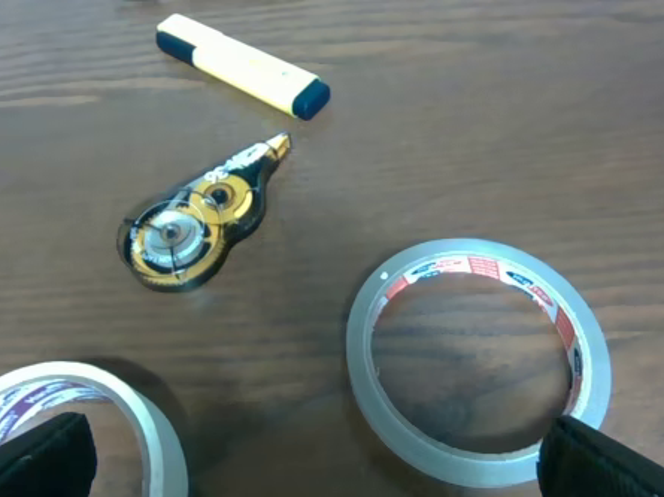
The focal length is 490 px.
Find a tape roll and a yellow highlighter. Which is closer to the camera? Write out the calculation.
Tape roll: pixel (469, 255), depth ≈ 20.1 cm
Yellow highlighter: pixel (270, 79), depth ≈ 25.8 cm
Comparison: 20.1 < 25.8
Closer: tape roll
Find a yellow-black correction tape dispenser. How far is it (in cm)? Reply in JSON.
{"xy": [181, 230], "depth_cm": 21.5}
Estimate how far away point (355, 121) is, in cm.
25.5
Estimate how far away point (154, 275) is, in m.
0.211
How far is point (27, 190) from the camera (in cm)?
25.0
